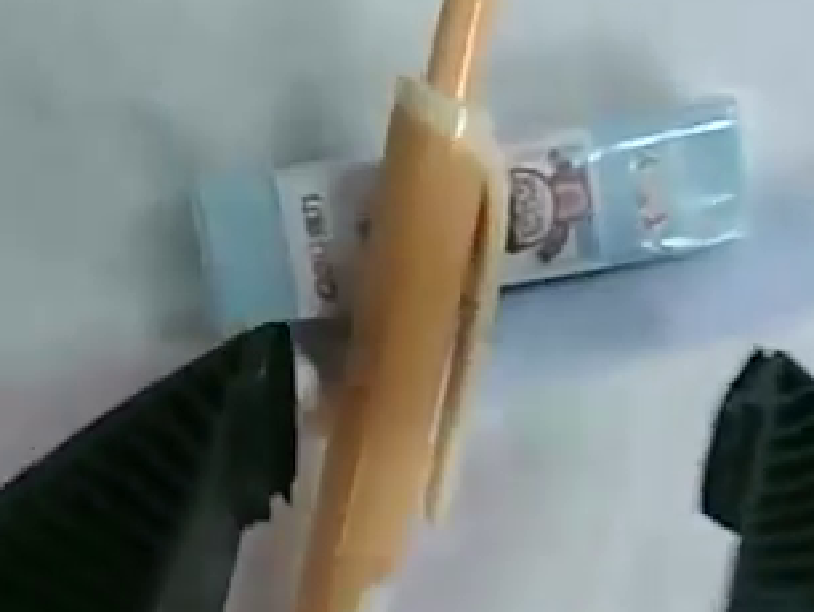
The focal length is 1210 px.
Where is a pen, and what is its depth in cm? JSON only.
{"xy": [429, 278], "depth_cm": 13.7}
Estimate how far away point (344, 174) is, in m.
0.15
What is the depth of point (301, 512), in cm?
15.2
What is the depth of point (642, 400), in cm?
15.7
